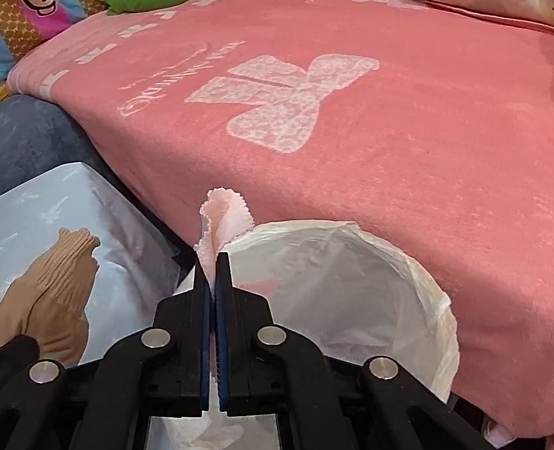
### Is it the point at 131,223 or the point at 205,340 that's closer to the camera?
The point at 205,340.

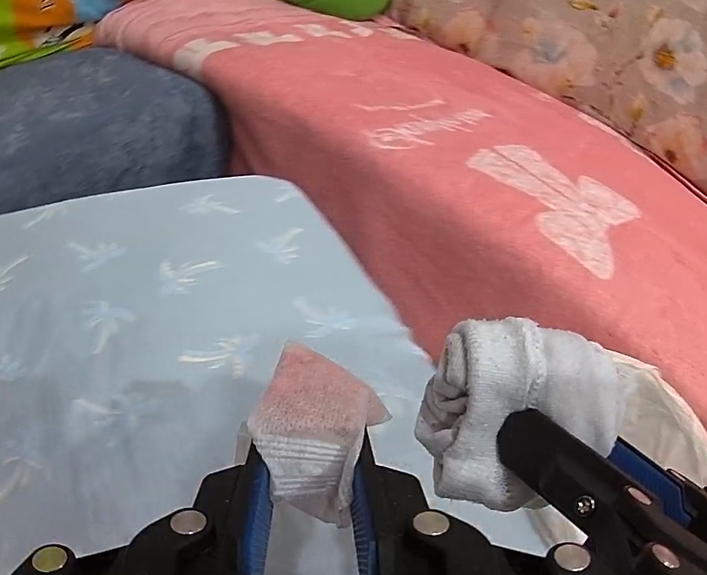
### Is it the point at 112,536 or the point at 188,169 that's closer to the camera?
The point at 112,536.

